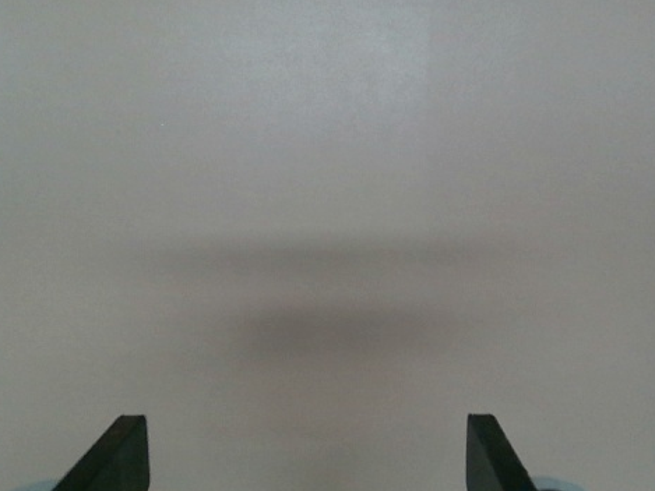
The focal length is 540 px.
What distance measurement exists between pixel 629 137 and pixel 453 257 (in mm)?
221

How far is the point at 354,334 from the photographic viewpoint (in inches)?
23.57

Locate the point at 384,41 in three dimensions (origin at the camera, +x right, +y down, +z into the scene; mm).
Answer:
(58, -207, 535)

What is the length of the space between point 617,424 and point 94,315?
600mm

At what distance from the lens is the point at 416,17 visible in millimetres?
530

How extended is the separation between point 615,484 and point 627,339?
0.177 meters

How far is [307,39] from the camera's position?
538 millimetres

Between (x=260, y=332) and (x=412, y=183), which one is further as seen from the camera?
(x=260, y=332)

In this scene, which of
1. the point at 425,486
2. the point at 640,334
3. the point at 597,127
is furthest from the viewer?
the point at 425,486

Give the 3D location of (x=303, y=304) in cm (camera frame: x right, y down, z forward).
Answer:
(-2.5, 6.4, 59.3)

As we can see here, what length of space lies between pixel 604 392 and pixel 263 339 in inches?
15.21

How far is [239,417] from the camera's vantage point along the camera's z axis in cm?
62.3

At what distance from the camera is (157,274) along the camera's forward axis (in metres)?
0.592

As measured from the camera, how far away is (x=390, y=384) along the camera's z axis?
1.999 feet

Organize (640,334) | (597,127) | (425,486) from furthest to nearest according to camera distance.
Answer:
(425,486) → (640,334) → (597,127)

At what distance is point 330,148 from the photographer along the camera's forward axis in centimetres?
55.9

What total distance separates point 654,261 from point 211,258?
0.477 metres

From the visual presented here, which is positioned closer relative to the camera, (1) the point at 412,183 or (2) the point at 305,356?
(1) the point at 412,183

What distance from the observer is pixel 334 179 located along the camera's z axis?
1.855ft

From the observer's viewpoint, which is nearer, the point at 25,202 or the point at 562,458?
the point at 25,202

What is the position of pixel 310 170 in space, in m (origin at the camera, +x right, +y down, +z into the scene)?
(-0.017, -0.078, 0.564)

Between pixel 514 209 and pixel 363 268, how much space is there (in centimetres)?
17.2

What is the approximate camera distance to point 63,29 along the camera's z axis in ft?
1.783
